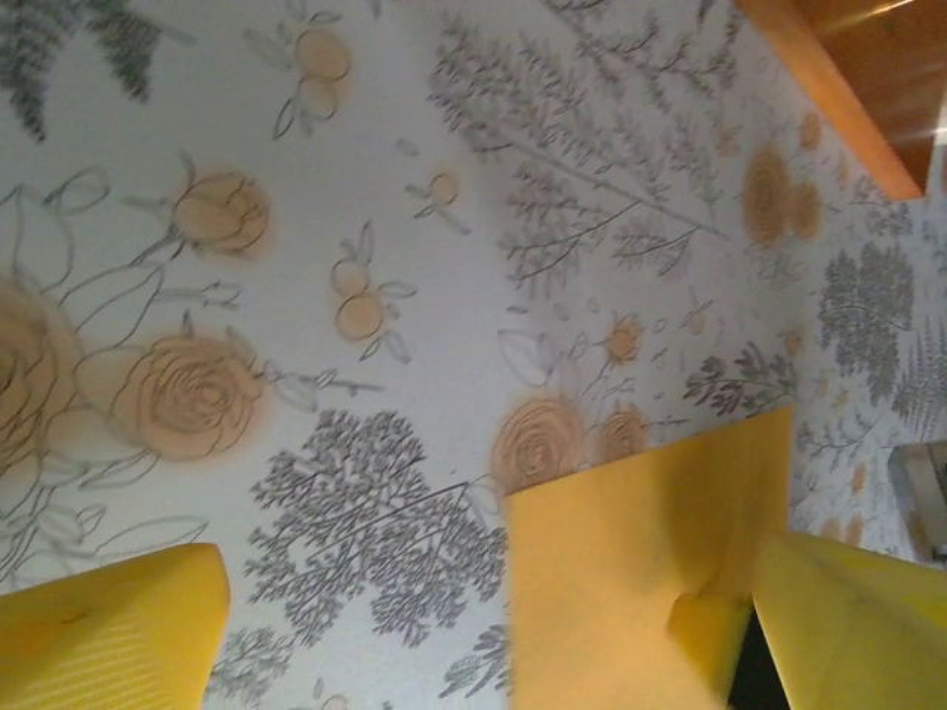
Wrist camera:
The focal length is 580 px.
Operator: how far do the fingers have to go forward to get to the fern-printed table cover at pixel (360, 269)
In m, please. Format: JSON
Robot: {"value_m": 0.069}
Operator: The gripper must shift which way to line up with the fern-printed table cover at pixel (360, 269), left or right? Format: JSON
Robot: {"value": "left"}
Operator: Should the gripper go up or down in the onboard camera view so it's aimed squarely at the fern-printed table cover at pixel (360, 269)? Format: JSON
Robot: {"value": "up"}
